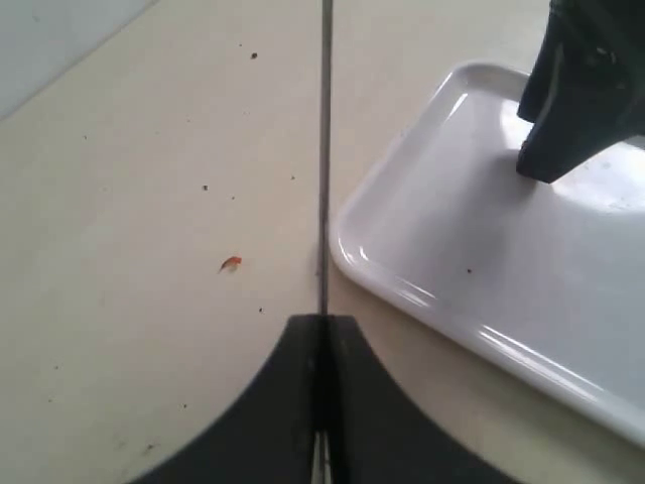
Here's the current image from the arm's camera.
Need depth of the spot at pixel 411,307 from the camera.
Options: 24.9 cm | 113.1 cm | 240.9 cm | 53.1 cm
24.9 cm
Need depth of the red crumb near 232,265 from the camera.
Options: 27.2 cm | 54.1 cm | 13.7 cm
27.2 cm
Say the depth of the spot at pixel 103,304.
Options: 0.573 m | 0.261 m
0.261 m
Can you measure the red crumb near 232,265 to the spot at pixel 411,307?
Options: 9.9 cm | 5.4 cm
9.9 cm
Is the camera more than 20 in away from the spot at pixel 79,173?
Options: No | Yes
No
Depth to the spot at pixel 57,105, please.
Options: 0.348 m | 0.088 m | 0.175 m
0.348 m
